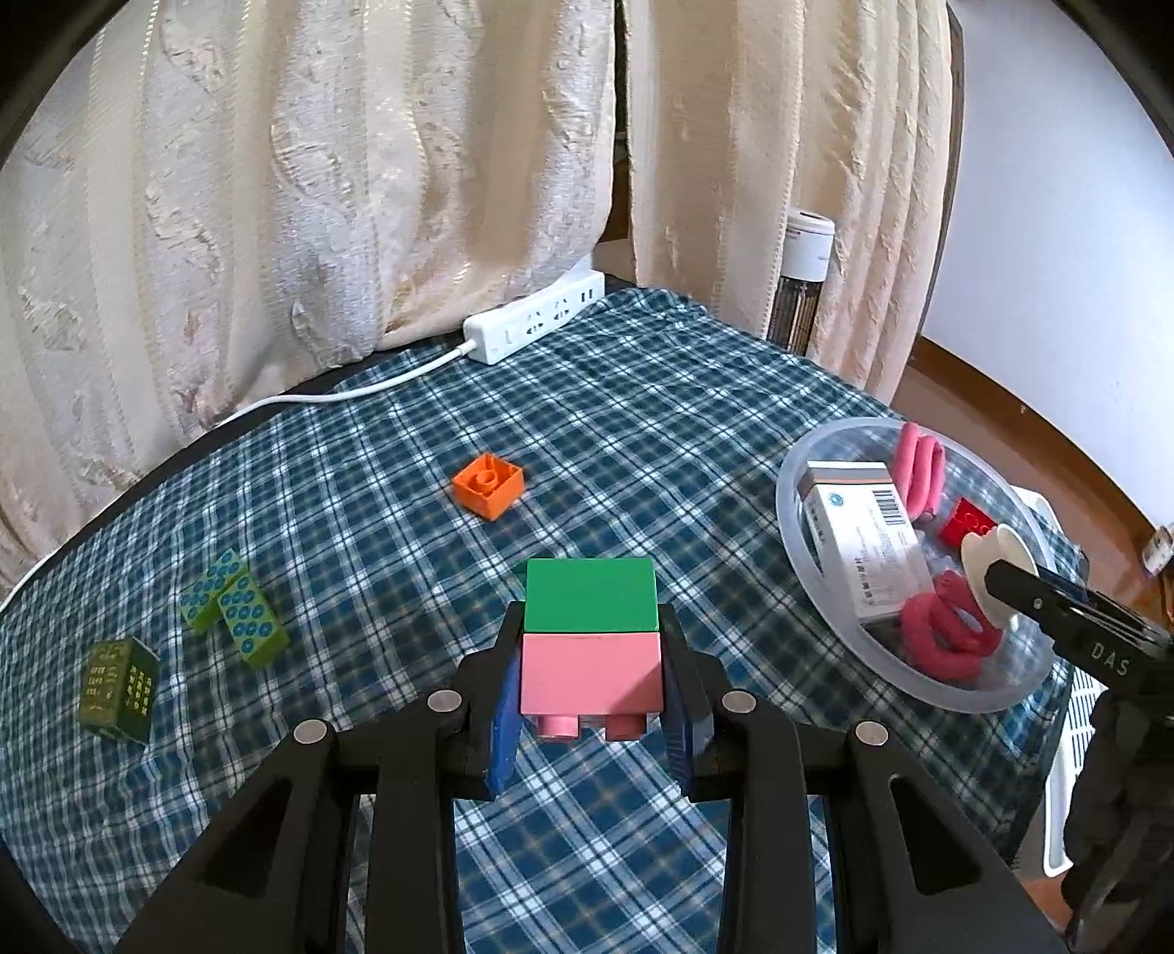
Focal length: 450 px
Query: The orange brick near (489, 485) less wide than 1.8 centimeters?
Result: No.
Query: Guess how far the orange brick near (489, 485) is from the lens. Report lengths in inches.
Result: Approx. 10.5 inches.
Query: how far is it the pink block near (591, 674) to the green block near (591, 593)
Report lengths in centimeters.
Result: Approx. 2.0 centimeters.
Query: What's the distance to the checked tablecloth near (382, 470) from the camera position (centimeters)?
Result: Approx. 30.9 centimeters.
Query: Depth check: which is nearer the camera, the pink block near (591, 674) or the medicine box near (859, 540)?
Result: The pink block.
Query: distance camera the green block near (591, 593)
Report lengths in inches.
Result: Approx. 4.2 inches.
